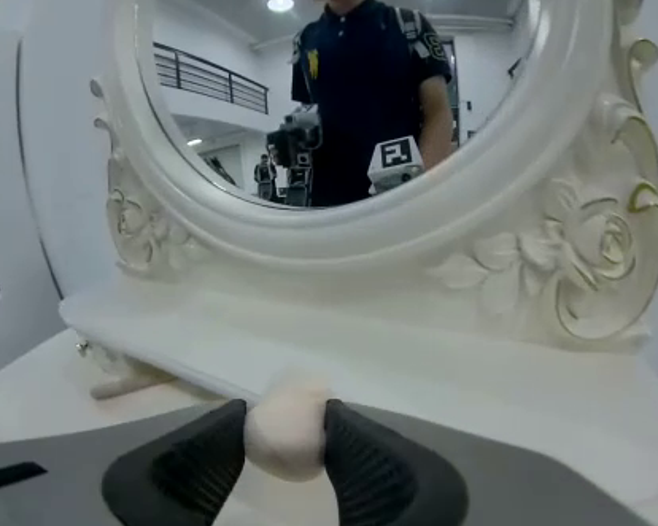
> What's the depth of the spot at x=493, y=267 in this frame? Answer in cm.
17.5 centimeters
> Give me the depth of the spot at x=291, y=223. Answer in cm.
20.0 centimeters
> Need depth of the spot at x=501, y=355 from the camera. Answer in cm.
17.5 centimeters
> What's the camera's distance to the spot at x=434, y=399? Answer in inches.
5.4 inches
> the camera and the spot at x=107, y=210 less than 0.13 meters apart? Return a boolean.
false
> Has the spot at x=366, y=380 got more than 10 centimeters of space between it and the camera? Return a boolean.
true
